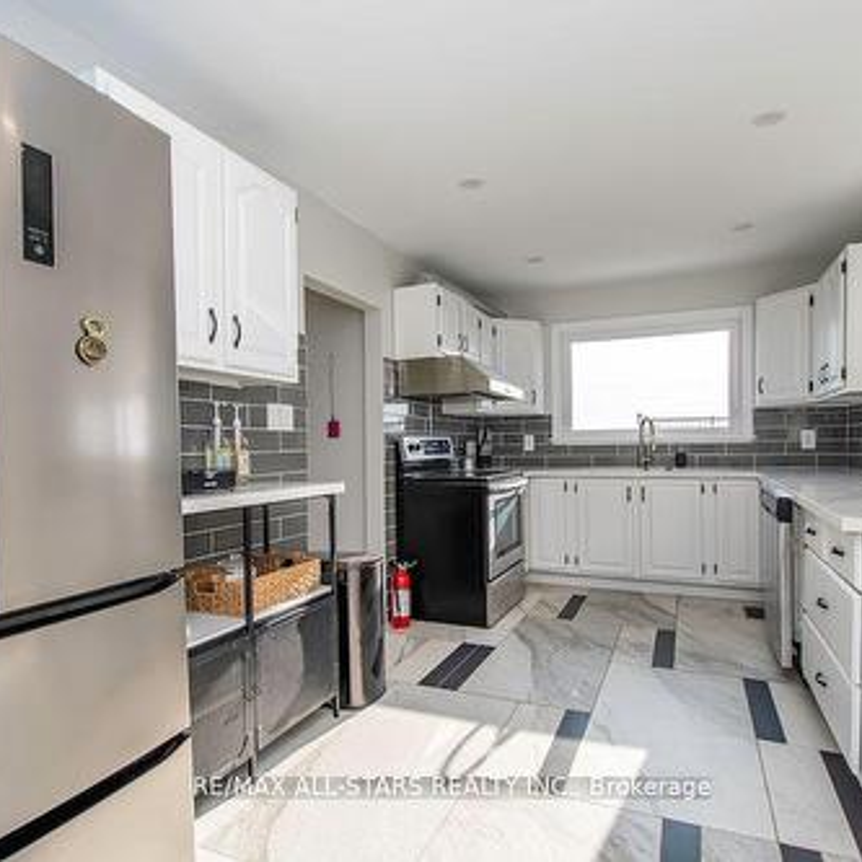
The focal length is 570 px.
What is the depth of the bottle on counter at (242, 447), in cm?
222.9
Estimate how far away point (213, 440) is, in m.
2.195
